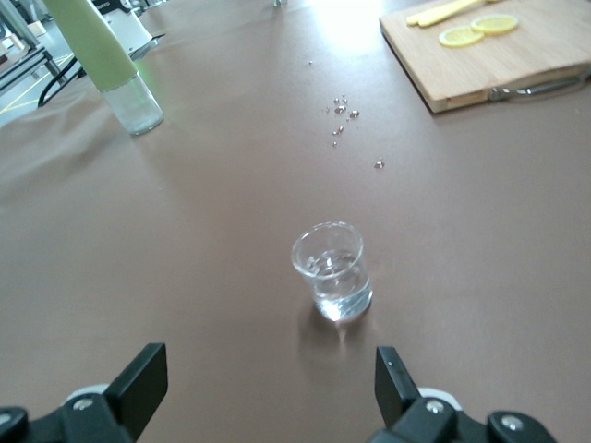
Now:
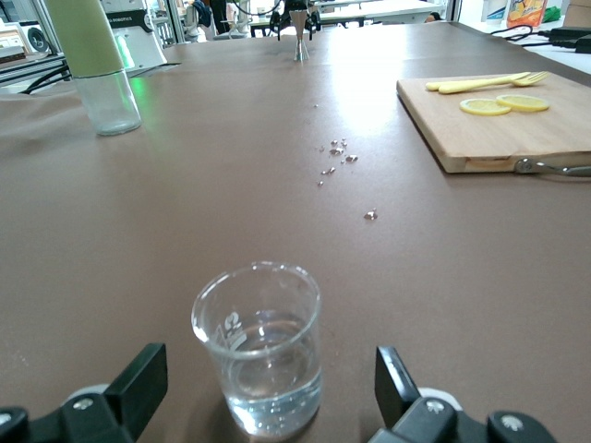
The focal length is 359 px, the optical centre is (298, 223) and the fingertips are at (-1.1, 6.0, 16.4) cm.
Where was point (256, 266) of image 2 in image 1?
[316, 227]
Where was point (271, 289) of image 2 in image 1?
[330, 238]
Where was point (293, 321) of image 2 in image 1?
[345, 254]
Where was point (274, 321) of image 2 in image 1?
[334, 256]
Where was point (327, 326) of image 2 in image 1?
[366, 252]
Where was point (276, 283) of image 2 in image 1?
[332, 234]
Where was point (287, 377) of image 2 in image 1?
[348, 287]
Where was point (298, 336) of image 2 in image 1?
[353, 264]
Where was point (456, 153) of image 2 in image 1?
[438, 95]
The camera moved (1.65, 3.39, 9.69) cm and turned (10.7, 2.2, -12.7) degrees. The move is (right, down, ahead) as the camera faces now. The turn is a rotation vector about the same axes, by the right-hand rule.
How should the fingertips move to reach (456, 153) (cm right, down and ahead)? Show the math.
Match in image 1: (438, 95)
Lens distortion: small
Without the rotation = (438, 95) rotated by (-10.7, -2.2, 12.7) degrees = (433, 197)
Disparity in y = 197 - 153 = 44 px
Pixels from centre = 197 - 223 = -26 px
Depth = (focal length * move down - pixels from centre * move ahead) / disparity = (359 * 3.39 - (-26) * 9.69) / 44 = (1217.01 - (-251.94)) / 44 = 1468.95 / 44 = 33.4 cm
Right of the camera ~ 14.9 cm
Down from the camera ~ -6.5 cm
From the fingertips = (right, down, depth) - fingertips = (14.9, -6.5, 33.4) - (-1.1, 6.0, 16.4) = (16.0, -12.5, 17.0) cm
Is that point where the fingertips would close? no
